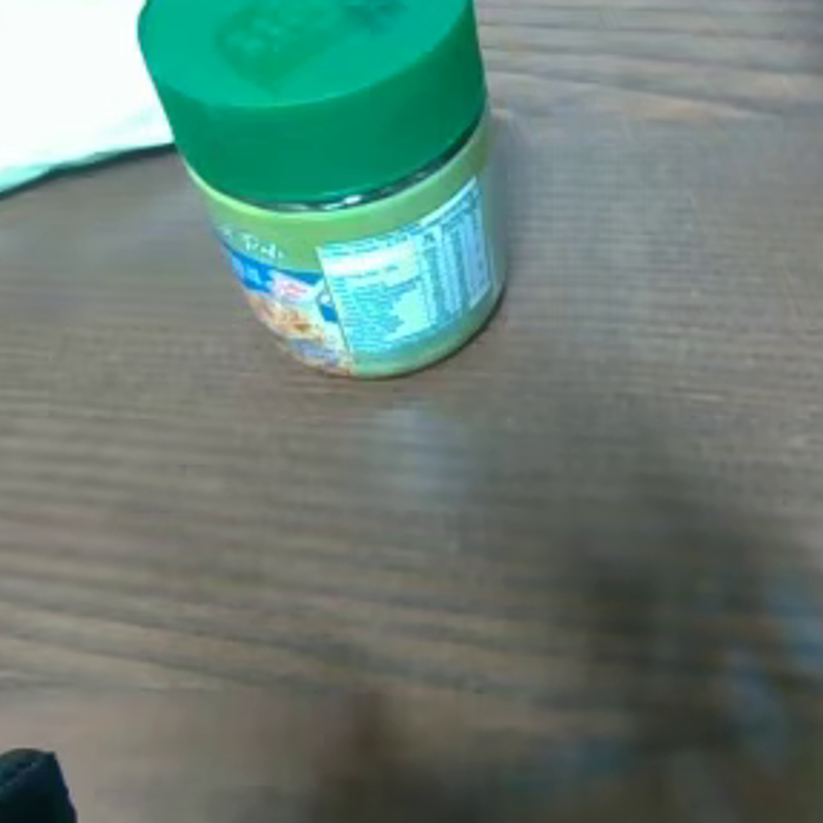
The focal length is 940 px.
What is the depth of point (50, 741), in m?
0.19
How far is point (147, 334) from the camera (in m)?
0.25
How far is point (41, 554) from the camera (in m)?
0.22
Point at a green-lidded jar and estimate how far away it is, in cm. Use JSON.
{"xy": [314, 55], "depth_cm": 17.5}
